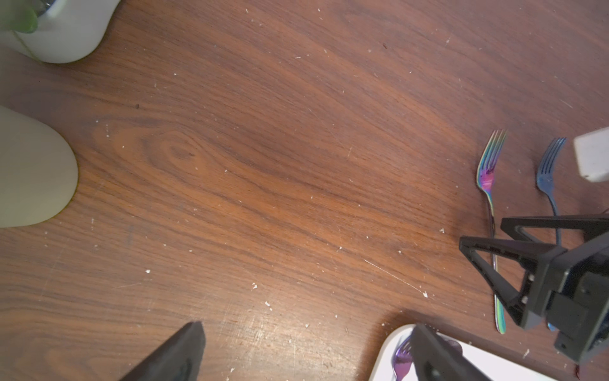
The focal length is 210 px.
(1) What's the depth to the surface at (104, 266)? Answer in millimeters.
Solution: 178 mm
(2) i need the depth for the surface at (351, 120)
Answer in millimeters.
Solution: 235 mm
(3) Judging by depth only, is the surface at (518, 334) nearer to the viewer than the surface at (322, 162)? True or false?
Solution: false
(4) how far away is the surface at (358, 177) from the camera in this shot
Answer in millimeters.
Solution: 232 mm
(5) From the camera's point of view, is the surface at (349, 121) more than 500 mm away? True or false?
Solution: false
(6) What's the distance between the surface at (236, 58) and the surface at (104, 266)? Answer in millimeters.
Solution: 211 mm
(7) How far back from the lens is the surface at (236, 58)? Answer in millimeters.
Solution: 212 mm
